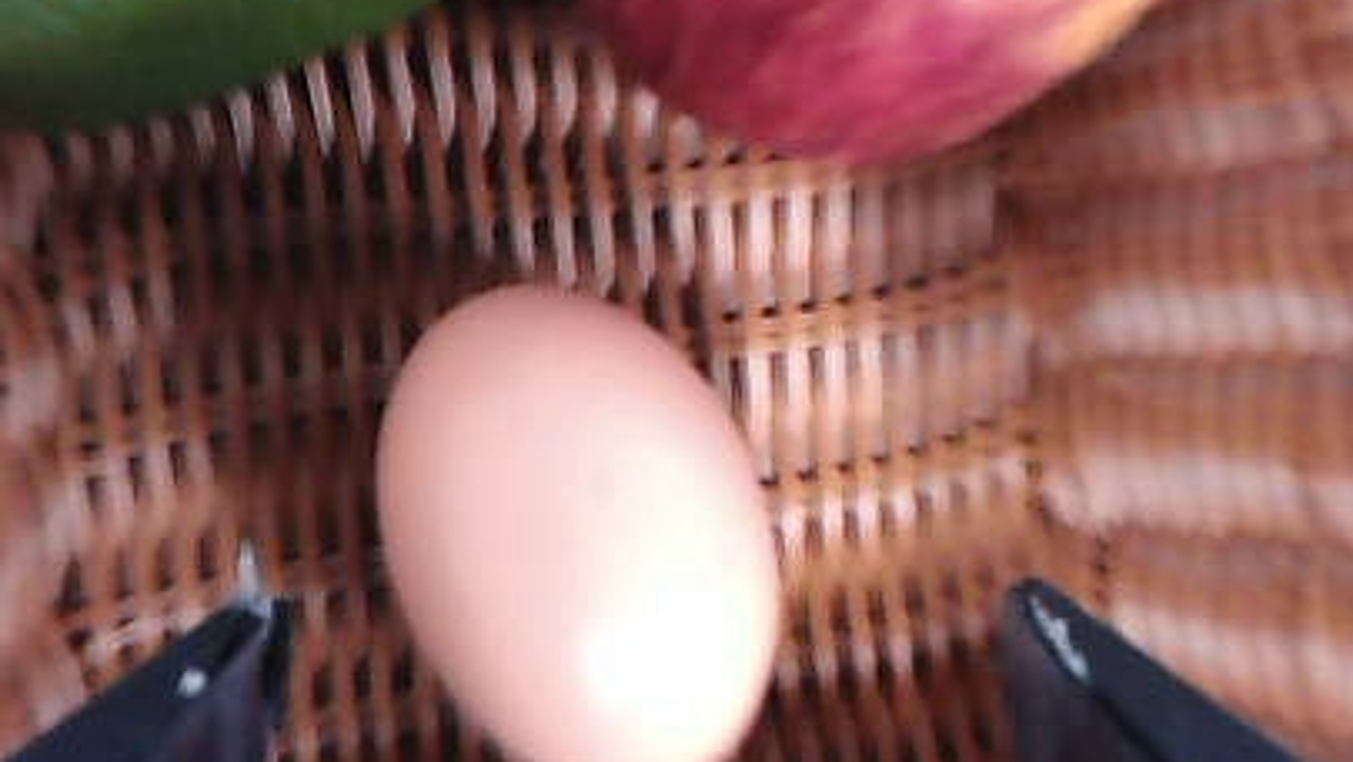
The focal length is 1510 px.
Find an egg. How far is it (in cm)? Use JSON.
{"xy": [582, 563], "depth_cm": 16.3}
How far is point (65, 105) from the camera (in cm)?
16.1
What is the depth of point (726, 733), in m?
0.171
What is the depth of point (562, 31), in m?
0.202
